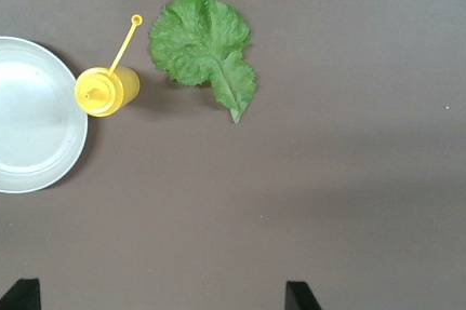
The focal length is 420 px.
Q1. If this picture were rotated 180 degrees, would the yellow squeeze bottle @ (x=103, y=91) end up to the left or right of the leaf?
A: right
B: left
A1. A

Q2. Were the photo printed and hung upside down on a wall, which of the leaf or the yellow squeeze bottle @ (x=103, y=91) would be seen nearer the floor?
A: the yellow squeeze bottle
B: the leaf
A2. B

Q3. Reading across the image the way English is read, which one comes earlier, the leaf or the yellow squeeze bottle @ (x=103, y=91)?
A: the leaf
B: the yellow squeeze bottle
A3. B

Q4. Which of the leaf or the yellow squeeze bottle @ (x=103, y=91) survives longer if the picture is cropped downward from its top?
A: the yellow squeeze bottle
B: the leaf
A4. A

